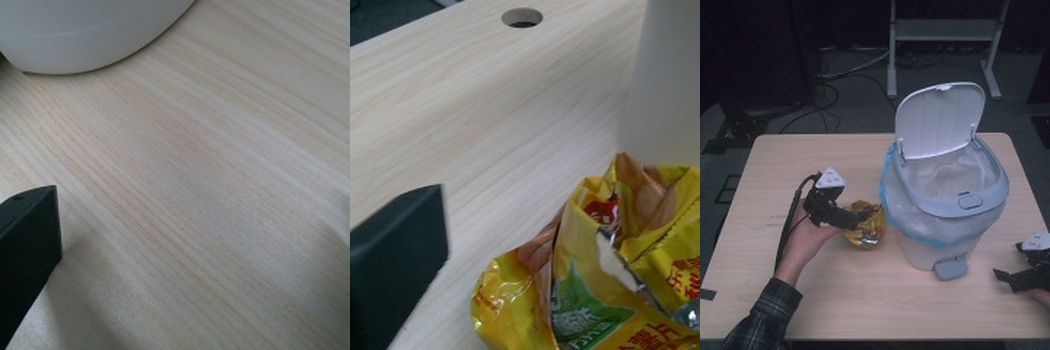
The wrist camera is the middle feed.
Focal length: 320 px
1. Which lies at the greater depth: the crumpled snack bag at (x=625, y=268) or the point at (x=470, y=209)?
point at (x=470, y=209)
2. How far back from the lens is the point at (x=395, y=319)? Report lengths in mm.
70
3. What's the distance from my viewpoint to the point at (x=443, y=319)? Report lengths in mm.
185
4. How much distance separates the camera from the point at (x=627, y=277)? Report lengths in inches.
3.9
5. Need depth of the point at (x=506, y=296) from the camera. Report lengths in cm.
14.5
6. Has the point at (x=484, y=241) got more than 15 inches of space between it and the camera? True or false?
false
